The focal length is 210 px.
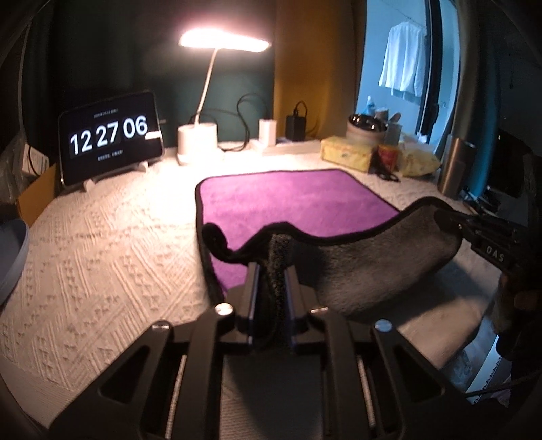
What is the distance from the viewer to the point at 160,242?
216mm

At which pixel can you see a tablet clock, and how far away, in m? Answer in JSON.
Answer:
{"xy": [110, 135], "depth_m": 0.326}

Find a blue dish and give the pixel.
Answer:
(10,257)

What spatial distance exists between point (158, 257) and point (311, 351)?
0.623 feet

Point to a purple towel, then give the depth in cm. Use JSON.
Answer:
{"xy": [298, 200], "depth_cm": 30.9}

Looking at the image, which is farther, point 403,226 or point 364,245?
point 403,226

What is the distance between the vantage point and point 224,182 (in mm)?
342

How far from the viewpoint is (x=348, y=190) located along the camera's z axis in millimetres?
351

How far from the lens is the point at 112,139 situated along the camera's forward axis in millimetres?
330

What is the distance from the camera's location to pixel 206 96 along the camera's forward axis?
423mm

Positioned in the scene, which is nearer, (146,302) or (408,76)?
(146,302)

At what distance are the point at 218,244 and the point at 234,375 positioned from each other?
9.7 centimetres

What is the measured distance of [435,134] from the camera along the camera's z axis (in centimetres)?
95.2

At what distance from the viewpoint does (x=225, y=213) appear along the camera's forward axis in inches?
10.51

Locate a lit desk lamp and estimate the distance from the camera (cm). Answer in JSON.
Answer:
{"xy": [198, 142], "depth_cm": 42.5}

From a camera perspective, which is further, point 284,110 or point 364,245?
point 284,110

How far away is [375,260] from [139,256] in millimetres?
238

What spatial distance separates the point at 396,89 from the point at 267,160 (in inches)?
78.10

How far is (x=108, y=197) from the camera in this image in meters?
0.284

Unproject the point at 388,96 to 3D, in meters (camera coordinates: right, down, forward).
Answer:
(1.305, -1.336, 1.694)

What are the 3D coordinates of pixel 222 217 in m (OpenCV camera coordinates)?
(-0.059, -0.002, 0.260)
